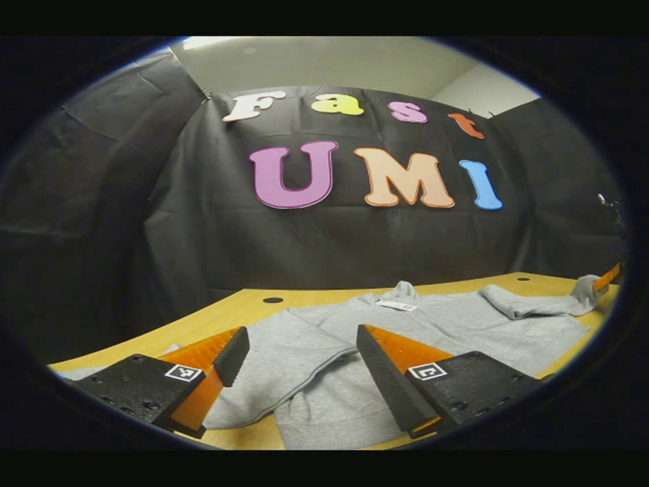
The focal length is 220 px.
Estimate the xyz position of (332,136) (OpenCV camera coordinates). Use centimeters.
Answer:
(3.8, -45.5, 71.8)

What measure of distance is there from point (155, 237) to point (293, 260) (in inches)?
21.34

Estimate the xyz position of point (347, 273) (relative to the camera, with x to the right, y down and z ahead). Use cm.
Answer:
(7.6, 11.3, 70.6)

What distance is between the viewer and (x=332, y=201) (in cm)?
70.6

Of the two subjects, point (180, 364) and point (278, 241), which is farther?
point (278, 241)

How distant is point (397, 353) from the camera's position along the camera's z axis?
0.097m

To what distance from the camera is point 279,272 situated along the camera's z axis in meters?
0.694

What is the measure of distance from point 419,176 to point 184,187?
84.9 cm

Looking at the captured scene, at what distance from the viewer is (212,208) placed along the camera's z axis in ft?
2.194

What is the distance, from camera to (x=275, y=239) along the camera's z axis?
2.277 ft

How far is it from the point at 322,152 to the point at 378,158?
201mm

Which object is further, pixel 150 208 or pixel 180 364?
pixel 150 208

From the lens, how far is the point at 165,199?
640 mm

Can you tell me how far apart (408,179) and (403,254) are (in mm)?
293

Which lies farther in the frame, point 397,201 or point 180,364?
point 397,201

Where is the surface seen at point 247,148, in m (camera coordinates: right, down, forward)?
(-0.276, -0.401, 0.688)

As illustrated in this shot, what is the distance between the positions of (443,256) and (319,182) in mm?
502

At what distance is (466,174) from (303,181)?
2.032ft

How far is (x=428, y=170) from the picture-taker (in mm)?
674

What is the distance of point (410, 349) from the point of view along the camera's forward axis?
99 mm

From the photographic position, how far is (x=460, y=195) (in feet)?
2.143
